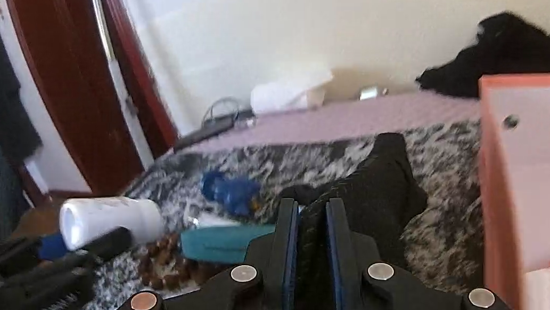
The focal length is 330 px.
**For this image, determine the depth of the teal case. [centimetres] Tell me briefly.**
The estimated depth of the teal case from the camera is 33.6 cm.

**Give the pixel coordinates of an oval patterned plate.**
I can't see the oval patterned plate here.

